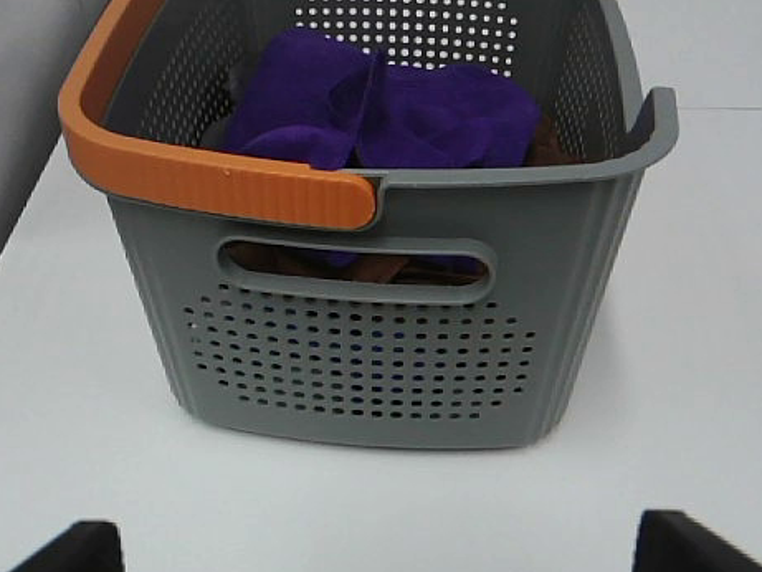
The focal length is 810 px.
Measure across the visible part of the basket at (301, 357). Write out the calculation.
True size ≈ 22.5 cm
Opposite edges: (116, 223), (625, 223)
Size in the image = 625 - 116 = 509 px
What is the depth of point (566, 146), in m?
0.586
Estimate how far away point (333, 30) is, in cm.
64.4
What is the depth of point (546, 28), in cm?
60.6
